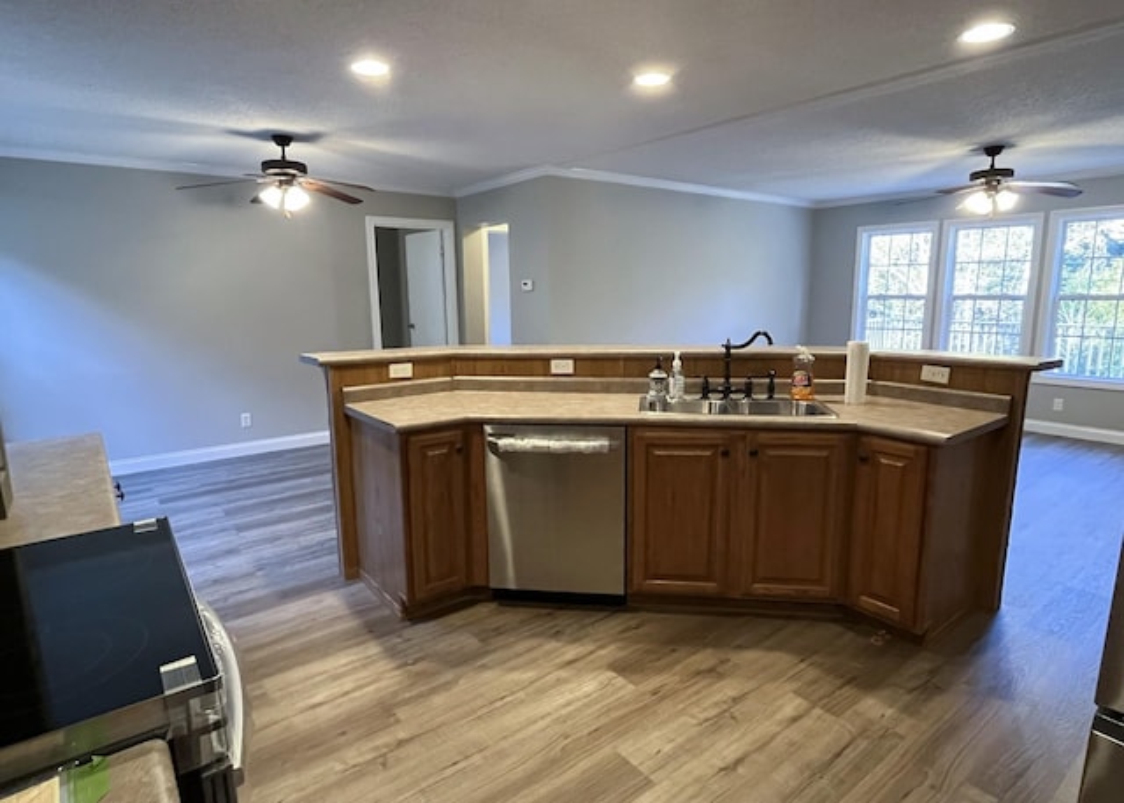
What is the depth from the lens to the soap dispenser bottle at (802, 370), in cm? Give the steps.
Edges: (803, 346), (801, 401)
Real span across the view ~ 25.7 cm
Apparent span = sqrt((803 - 801)**2 + (401 - 346)**2) = 55 px
Focal length ~ 620 px
Depth = focal length * real span / apparent span = 620 * 25.7 / 55 = 289.7 cm
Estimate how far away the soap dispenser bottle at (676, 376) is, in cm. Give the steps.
Edges: (676, 351), (676, 401)
Real span across the view ~ 25.1 cm
Apparent span = 401 - 351 = 50 px
Depth = focal length * real span / apparent span = 620 * 25.1 / 50 = 311.2 cm
